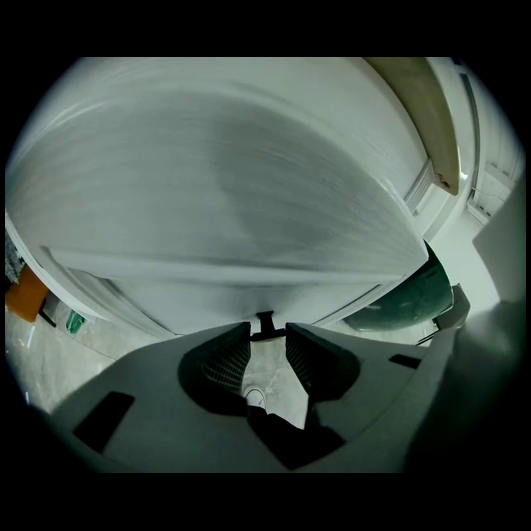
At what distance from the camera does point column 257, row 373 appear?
464 mm.
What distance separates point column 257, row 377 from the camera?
450 mm.
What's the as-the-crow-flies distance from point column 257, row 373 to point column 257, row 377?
20 mm.
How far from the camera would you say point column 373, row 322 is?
657 mm.
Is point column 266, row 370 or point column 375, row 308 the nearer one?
Point column 266, row 370.
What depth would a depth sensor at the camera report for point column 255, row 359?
493 mm.
